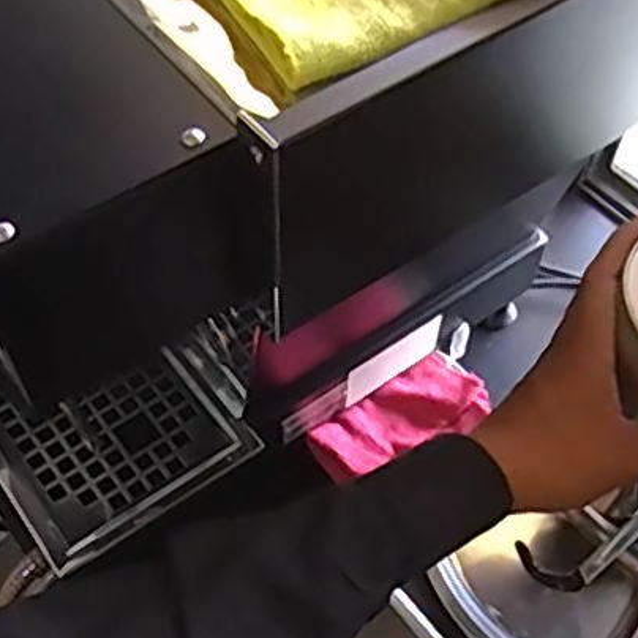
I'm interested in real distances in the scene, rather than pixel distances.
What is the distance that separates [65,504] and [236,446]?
0.122 metres

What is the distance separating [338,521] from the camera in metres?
0.419

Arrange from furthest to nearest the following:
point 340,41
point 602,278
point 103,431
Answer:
1. point 103,431
2. point 602,278
3. point 340,41

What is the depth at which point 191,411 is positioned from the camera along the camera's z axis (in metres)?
0.638

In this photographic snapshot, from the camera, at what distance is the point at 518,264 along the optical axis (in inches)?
28.89

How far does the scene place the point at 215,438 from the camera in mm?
624

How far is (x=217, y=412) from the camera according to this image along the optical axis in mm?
640

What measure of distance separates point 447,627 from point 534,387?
243 millimetres

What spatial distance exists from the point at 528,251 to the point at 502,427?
0.969 feet

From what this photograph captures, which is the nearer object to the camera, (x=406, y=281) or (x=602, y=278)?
(x=602, y=278)

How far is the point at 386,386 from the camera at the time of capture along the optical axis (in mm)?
725

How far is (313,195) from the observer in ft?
1.385

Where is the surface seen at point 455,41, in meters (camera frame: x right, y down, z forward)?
(0.061, -0.124, 0.424)

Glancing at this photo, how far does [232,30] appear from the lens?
1.504 feet

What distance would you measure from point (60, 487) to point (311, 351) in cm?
19.7

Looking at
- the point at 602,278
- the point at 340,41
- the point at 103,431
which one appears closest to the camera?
the point at 340,41

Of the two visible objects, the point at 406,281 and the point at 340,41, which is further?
the point at 406,281

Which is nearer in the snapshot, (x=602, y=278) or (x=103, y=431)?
(x=602, y=278)

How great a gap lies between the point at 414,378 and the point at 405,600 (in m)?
0.185

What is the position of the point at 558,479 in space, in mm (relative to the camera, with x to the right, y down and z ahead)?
(119, 81, 457)

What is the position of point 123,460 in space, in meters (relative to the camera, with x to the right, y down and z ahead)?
(-0.135, 0.098, 0.613)

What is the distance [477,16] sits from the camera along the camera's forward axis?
43.2cm

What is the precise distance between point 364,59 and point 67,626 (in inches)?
11.03
